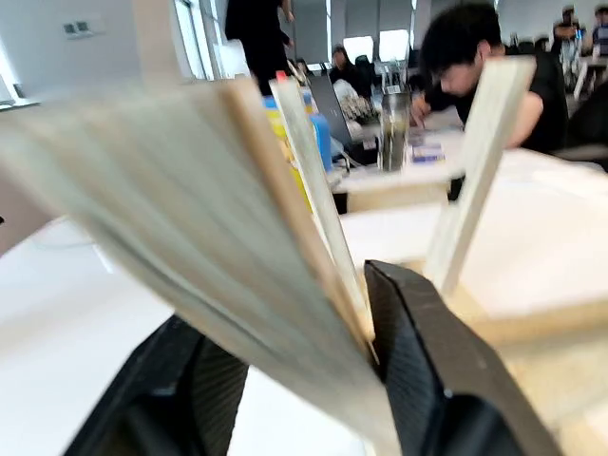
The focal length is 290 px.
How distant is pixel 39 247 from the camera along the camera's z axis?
42.3 centimetres

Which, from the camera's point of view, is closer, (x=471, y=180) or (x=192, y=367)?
(x=192, y=367)

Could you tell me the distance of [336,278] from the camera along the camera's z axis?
6.2cm

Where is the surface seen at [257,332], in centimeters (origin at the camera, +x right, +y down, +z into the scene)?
(-1.1, 1.8, 6.1)

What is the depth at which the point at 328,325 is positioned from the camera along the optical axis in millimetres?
61

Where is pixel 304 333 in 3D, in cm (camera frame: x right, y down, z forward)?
(-0.1, 1.8, 6.1)

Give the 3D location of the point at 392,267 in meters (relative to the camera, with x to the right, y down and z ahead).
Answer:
(0.024, 0.005, 0.082)

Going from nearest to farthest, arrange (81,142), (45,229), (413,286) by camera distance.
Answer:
(81,142) < (413,286) < (45,229)

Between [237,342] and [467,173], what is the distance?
18.3 centimetres

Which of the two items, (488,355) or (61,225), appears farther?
(61,225)

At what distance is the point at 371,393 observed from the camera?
79mm

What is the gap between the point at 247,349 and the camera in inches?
2.45

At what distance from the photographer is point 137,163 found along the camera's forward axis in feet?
0.140

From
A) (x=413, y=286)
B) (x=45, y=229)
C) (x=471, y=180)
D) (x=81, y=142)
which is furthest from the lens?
(x=45, y=229)

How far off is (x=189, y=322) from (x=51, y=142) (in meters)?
0.037

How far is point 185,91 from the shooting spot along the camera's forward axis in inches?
1.57

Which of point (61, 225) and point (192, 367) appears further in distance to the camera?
point (61, 225)

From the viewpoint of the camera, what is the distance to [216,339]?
2.40 inches

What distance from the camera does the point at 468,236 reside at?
196 millimetres

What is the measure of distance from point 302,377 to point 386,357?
2.1cm

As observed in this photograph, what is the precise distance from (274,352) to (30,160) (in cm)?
5.3

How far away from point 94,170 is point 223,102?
21 millimetres
